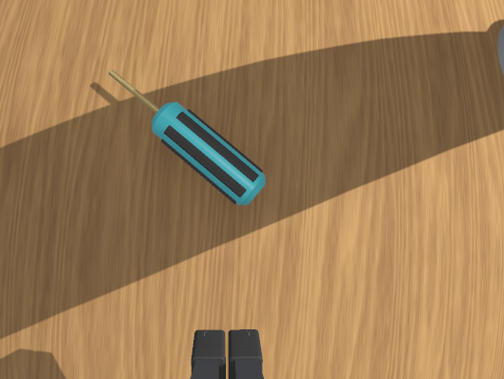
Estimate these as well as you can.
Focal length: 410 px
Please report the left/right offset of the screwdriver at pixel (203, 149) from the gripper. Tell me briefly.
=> That's 1.1 cm left.
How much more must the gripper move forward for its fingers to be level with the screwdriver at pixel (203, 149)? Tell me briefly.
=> About 8.3 cm.
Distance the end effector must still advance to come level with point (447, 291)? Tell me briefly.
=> That'd be 8.6 cm.
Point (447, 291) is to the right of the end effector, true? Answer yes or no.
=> Yes.
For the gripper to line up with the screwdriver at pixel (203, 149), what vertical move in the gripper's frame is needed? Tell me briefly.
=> Moving 5.8 cm up aligns it.
